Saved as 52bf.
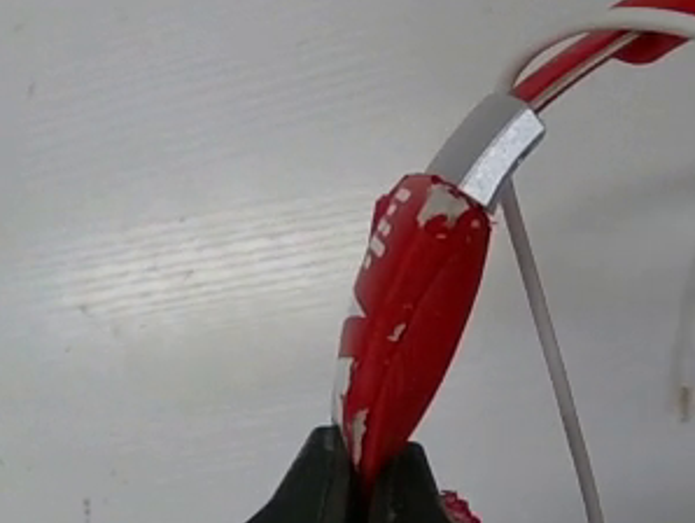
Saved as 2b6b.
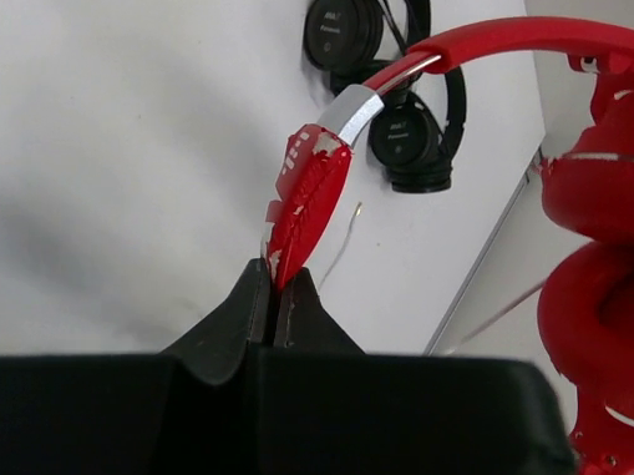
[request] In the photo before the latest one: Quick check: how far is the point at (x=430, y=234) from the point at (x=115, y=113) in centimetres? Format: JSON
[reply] {"result_cm": 30.8}
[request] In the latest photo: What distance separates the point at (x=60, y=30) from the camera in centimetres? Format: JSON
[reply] {"result_cm": 27.4}
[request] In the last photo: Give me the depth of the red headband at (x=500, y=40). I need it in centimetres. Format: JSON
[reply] {"result_cm": 12.9}
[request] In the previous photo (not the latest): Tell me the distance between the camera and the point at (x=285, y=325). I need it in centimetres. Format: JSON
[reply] {"result_cm": 39.6}
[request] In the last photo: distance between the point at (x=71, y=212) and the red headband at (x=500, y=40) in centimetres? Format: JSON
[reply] {"result_cm": 28.2}
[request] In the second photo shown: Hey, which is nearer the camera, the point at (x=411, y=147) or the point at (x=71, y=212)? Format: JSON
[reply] {"result": "point at (x=71, y=212)"}
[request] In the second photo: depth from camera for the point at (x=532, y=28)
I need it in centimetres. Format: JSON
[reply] {"result_cm": 13.0}
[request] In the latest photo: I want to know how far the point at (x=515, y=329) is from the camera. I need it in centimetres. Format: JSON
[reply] {"result_cm": 83.9}
